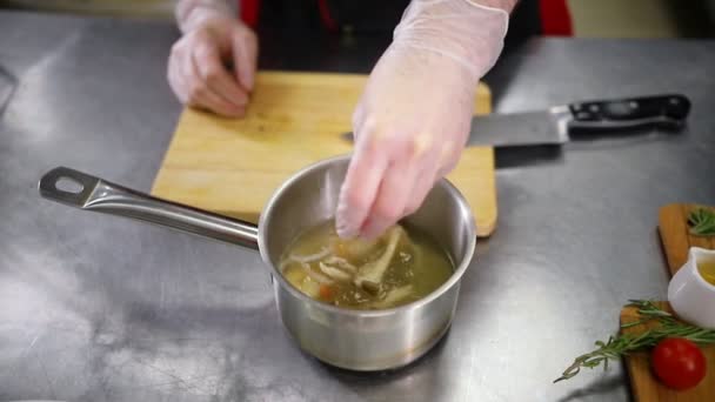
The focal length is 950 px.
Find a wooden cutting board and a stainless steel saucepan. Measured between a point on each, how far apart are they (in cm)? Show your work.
Wooden cutting board: pixel (288, 147), depth: about 86.3 cm
Stainless steel saucepan: pixel (272, 240), depth: about 69.3 cm
Difference across the image: about 7.8 cm
Depth difference = 86.3 - 69.3 = 17.0 cm
Distance = sqrt(difference across the image^2 + depth difference^2) = sqrt(7.8^2 + 17.0^2) = 18.7 cm
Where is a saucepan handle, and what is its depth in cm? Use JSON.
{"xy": [140, 207], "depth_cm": 70.0}
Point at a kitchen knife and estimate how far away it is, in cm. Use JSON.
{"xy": [575, 120], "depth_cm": 86.2}
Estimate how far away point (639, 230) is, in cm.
79.5
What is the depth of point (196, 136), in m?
0.873
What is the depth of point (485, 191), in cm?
80.7
